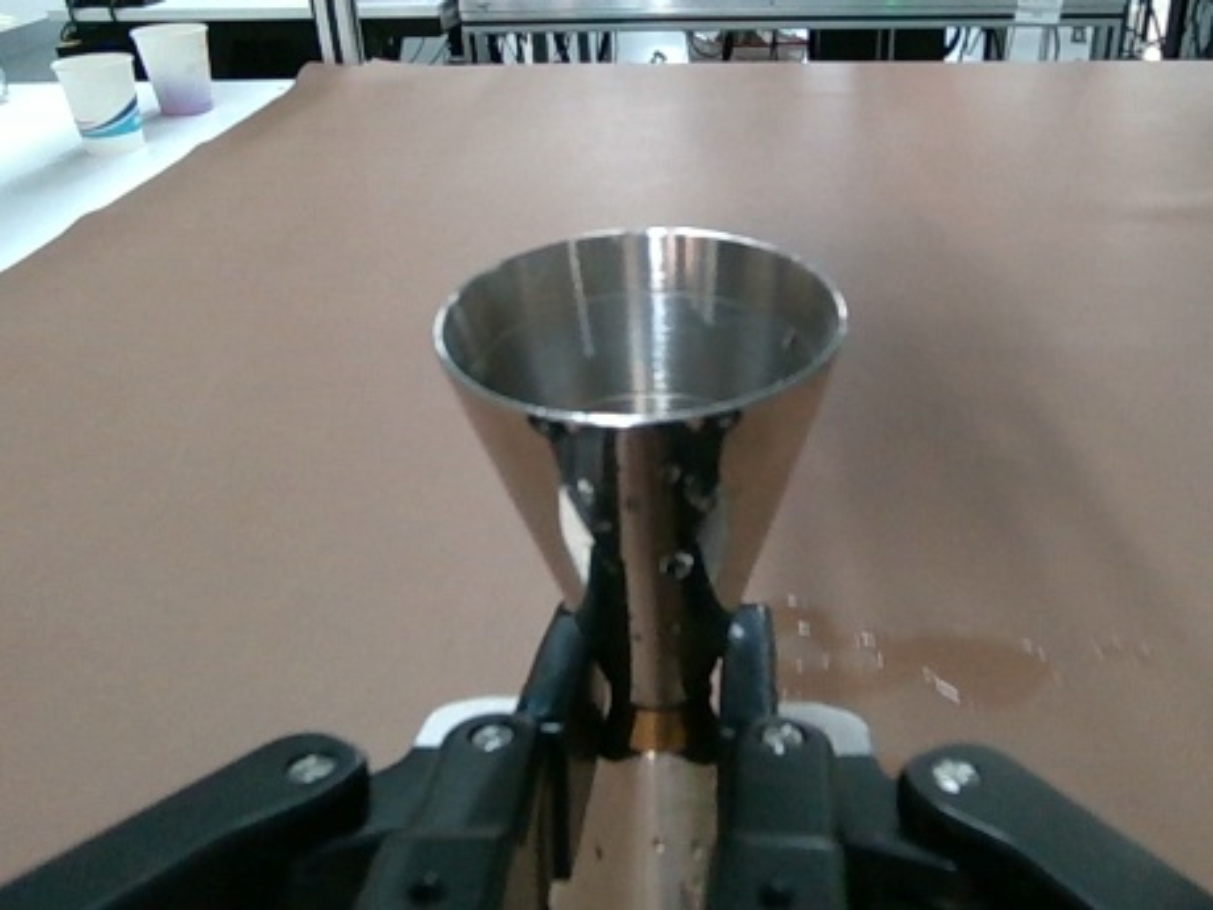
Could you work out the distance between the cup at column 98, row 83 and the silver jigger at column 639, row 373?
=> The estimated distance from the silver jigger at column 639, row 373 to the cup at column 98, row 83 is 1.014 m.
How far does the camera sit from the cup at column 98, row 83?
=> The depth at the cup at column 98, row 83 is 0.947 m.
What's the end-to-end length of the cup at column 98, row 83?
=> Lengthwise, the cup at column 98, row 83 comes in at around 0.089 m.
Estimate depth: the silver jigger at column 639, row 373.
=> The silver jigger at column 639, row 373 lies at roughly 0.142 m from the camera.
